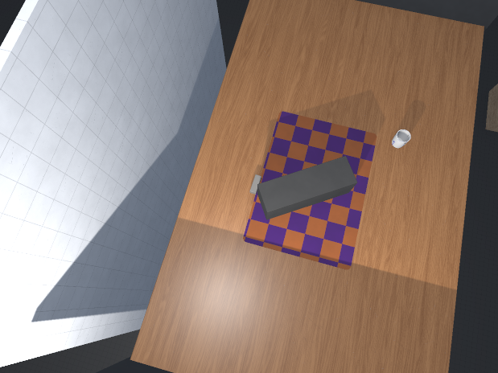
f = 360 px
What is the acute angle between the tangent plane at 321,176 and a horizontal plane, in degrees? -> 0°
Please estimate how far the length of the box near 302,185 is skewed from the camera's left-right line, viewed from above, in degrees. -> 18°
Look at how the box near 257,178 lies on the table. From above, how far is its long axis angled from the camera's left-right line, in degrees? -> 71°
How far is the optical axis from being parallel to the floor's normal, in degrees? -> 17°
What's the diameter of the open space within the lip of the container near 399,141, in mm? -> 38 millimeters
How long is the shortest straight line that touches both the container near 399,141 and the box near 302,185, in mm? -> 183 millimeters
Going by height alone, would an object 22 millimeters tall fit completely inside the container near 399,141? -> yes
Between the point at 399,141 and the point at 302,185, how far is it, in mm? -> 338 millimeters
